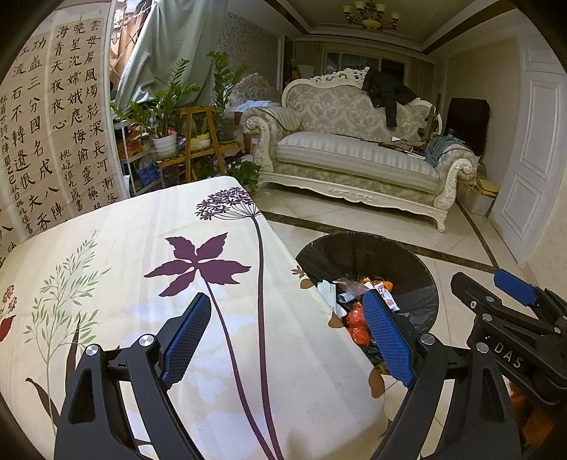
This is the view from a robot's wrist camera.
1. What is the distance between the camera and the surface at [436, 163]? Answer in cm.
Around 129.9 cm.
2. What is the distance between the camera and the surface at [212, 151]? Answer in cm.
Around 122.2 cm.
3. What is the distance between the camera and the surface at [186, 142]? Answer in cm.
Around 106.9 cm.
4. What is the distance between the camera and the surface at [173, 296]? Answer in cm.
Around 21.6 cm.
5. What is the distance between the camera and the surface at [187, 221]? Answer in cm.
Around 33.4 cm.
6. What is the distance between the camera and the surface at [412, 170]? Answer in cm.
Around 129.2 cm.
